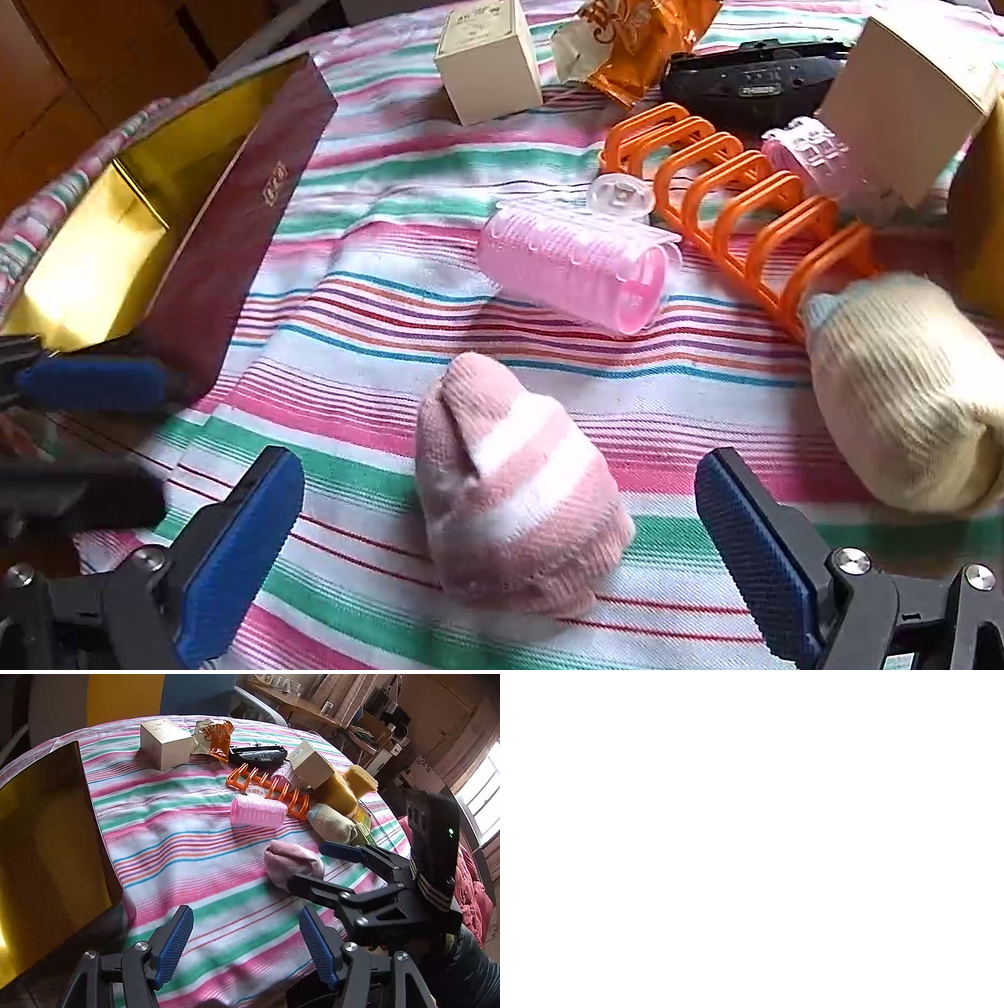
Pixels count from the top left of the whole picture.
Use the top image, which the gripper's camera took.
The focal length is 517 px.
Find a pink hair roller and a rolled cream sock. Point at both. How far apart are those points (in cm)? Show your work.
Pink hair roller: at (573, 268), depth ~ 16.2 cm
Rolled cream sock: at (910, 395), depth ~ 9.3 cm
Difference across the image ~ 8.2 cm
Depth difference = 16.2 - 9.3 = 6.9 cm
Total distance = sqrt(difference across the image**2 + depth difference**2) = sqrt(8.2**2 + 6.9**2) = 10.7 cm
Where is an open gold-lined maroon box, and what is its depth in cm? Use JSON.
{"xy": [166, 234], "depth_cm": 45.4}
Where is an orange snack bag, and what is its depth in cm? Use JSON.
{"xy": [625, 33], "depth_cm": 26.0}
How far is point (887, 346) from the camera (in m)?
0.104
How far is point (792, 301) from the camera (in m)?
0.146
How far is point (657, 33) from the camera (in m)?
0.252
